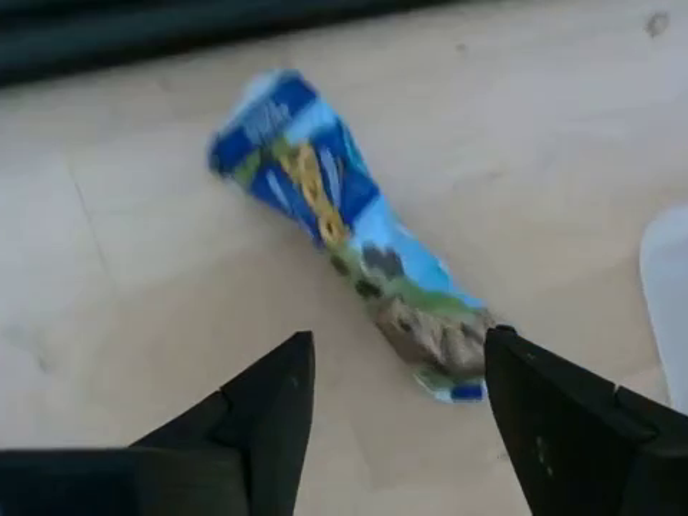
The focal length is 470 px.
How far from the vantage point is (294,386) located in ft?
0.274

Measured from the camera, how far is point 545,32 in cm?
18.1

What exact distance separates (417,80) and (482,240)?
0.063m

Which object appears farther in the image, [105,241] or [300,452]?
[105,241]

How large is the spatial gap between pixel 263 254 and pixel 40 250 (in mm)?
67

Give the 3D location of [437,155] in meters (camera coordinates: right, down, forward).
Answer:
(0.034, -0.037, 0.168)

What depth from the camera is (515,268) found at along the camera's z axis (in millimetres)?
177

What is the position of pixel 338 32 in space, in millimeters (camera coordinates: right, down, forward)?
(-2, -77, 159)

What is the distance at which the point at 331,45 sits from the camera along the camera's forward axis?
0.520 ft

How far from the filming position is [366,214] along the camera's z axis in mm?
135

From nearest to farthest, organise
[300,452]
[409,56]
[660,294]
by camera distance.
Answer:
[300,452] → [409,56] → [660,294]

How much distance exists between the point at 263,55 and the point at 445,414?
0.141 metres

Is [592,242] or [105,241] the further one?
[592,242]

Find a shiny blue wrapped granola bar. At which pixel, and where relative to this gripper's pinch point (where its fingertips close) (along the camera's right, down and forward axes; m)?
[347, 232], offset (-0.011, -0.027, 0.023)

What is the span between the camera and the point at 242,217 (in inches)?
6.11

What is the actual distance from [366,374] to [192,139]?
99 millimetres

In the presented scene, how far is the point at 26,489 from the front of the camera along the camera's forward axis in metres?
0.036

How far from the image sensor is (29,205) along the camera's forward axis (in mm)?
141
